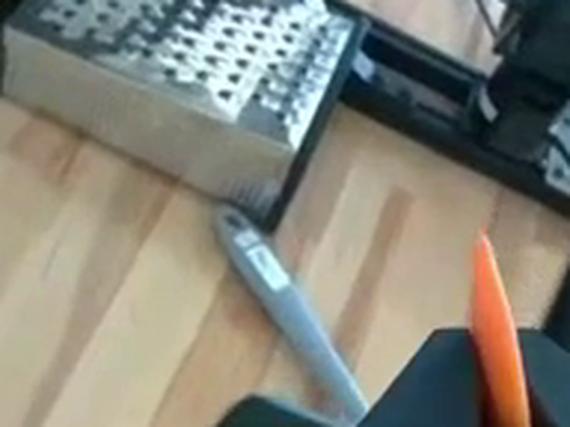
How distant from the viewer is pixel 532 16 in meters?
0.572

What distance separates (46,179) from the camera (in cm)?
53.9

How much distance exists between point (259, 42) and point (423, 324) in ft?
0.610

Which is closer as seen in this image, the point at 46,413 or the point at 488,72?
the point at 46,413

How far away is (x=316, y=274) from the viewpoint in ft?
1.824

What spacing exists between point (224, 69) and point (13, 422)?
20.9 centimetres

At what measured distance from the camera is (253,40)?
55.2cm

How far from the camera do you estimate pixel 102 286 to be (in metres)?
0.511

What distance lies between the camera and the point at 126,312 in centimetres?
50.6

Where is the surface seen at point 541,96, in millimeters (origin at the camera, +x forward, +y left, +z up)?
(601, -164, 75)

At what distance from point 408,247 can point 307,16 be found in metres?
0.151

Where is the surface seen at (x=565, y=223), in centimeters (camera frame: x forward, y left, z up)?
(64.6, -19.3, -0.7)

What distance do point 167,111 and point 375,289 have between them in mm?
156

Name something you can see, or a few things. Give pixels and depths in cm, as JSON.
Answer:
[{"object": "orange handle", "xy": [506, 407], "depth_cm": 8.7}]

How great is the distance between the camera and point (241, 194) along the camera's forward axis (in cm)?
55.0

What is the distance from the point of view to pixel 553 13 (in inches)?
21.80
